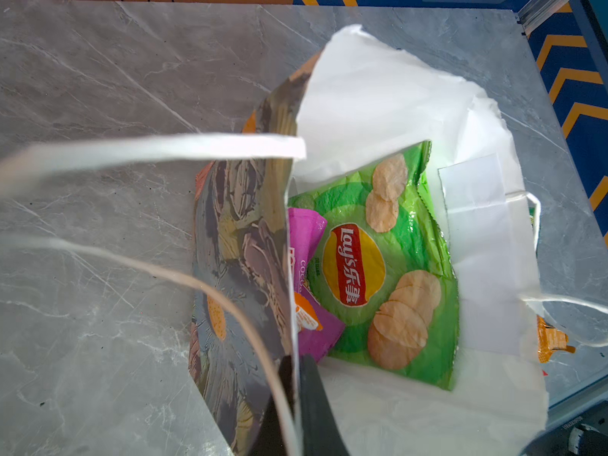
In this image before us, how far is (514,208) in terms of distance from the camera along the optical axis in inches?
7.18

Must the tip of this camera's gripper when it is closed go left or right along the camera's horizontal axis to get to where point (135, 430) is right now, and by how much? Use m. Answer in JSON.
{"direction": "left", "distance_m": 0.187}

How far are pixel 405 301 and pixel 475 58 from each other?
0.57 meters

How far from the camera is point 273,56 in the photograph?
41.2 centimetres

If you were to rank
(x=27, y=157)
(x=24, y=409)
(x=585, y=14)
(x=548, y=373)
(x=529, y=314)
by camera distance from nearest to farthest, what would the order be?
(x=529, y=314) < (x=24, y=409) < (x=27, y=157) < (x=548, y=373) < (x=585, y=14)

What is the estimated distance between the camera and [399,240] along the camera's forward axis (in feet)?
0.72

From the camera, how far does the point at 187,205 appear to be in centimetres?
34.0

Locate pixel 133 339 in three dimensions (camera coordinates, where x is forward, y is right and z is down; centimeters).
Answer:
(30.0, -20.2, 12.3)

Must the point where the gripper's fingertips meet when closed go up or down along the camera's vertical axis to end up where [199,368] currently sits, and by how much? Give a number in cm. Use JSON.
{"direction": "down", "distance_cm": 7.7}

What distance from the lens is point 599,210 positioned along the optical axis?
57.9 cm

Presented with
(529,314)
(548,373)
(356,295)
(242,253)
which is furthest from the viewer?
(548,373)

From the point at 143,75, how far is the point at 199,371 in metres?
0.37

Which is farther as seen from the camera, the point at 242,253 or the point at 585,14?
the point at 585,14

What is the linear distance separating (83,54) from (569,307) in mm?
869

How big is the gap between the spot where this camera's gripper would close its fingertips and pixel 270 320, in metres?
0.02

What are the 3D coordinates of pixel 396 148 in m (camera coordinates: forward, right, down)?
(0.217, 0.078, -0.063)

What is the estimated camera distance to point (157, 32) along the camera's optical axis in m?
0.37

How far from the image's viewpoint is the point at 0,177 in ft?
0.96

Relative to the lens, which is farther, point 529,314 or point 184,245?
point 184,245

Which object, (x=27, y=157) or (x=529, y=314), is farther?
(x=27, y=157)

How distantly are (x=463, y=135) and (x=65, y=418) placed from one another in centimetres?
46.1

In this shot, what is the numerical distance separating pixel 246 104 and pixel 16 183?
29.9cm

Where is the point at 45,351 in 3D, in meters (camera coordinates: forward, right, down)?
(0.278, -0.286, 0.127)

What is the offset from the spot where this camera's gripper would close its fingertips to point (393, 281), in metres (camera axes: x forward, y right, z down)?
(0.124, 0.078, -0.008)

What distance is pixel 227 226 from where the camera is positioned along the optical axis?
15.9cm

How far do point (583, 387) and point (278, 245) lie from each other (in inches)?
25.67

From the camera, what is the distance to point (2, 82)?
12.19 inches
